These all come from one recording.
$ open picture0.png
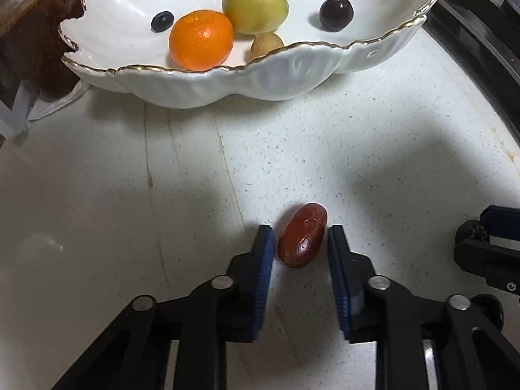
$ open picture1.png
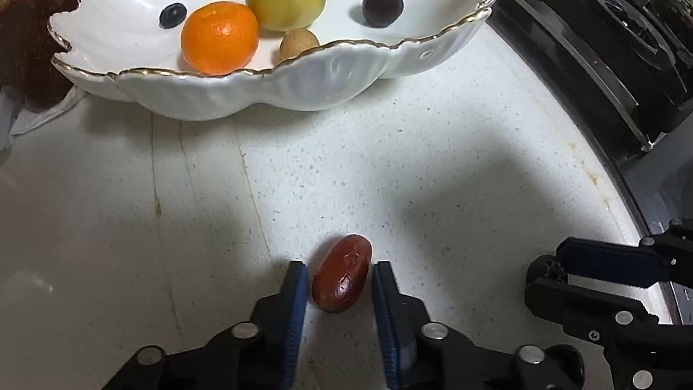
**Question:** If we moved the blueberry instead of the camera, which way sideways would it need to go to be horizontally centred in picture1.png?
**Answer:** right

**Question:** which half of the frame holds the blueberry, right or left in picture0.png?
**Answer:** left

